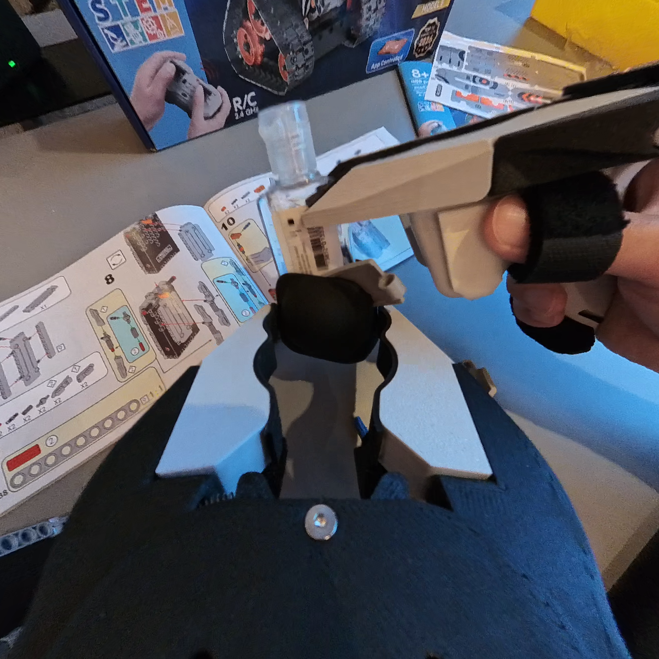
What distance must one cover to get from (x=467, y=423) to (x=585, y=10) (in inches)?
20.12

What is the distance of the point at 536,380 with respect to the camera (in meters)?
0.18

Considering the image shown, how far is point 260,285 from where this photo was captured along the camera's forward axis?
194 mm

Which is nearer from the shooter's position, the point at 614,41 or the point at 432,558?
the point at 432,558

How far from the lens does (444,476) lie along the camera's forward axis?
0.06 m

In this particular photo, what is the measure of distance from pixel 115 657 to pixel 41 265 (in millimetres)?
251

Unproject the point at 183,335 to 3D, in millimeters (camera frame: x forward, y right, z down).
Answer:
(171, -90, 4)

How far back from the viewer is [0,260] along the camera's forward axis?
19.4 centimetres

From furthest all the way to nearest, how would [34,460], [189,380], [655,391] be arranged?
[655,391] → [34,460] → [189,380]

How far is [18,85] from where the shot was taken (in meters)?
0.26

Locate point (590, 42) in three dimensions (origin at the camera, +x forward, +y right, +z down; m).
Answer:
(0.319, 0.301, -0.331)

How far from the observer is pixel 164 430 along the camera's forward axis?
0.234 ft

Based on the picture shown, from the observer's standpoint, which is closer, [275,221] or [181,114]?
[275,221]

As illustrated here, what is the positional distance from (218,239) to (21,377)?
0.475 feet

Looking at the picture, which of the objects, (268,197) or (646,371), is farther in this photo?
(646,371)

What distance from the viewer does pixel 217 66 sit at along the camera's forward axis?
0.688 ft

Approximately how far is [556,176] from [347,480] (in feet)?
0.53

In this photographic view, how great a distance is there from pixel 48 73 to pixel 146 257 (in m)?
0.26

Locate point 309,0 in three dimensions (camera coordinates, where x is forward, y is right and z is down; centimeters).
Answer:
(20.6, -1.5, -24.5)

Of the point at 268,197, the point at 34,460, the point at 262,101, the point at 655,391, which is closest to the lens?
the point at 268,197

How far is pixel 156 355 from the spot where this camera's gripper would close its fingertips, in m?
0.11

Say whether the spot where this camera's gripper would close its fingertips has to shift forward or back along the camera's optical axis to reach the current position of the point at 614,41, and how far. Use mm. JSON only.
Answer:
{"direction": "forward", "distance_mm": 151}

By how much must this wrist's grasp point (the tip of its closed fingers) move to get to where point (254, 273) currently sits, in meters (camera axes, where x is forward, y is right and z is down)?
(0.044, -0.053, -0.026)

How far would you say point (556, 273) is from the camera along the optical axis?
8.9cm

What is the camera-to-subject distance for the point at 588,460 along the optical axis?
0.553 feet

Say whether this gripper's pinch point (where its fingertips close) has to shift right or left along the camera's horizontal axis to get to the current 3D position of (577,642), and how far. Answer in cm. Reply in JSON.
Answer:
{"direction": "right", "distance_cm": 3.5}

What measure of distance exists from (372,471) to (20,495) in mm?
188
